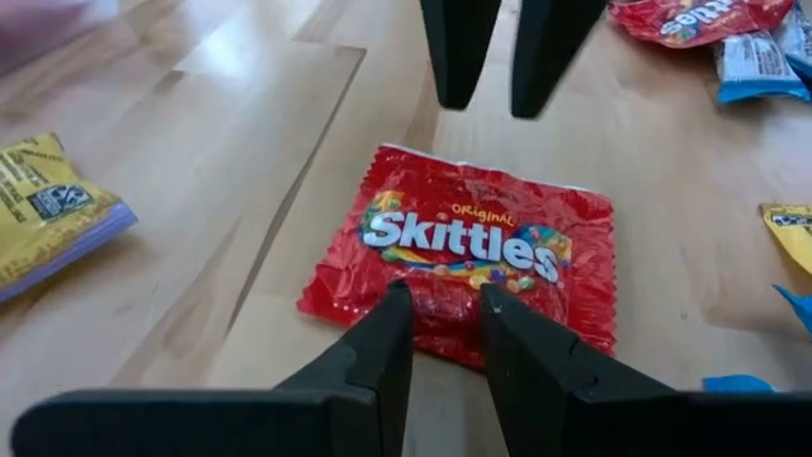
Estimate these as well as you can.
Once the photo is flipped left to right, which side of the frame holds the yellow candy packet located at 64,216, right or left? right
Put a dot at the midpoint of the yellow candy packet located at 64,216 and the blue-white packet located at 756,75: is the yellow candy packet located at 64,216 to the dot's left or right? left
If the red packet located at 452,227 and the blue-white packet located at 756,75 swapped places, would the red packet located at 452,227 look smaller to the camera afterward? yes
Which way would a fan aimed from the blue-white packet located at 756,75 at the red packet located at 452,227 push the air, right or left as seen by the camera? left
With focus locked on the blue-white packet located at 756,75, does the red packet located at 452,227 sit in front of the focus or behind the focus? in front of the focus
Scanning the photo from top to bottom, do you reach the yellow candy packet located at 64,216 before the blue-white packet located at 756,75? no
